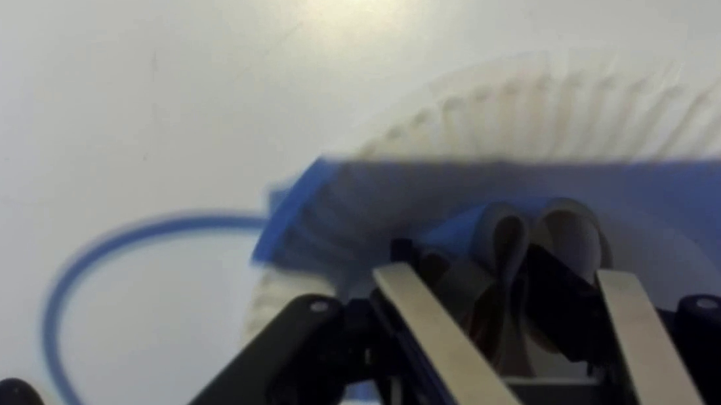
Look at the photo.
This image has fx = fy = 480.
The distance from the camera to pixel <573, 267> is 0.151 m.
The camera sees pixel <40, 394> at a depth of 0.202 m.
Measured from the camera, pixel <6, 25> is 0.165 m away.
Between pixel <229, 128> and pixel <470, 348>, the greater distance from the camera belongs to pixel <229, 128>.
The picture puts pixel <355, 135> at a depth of 0.155 m.
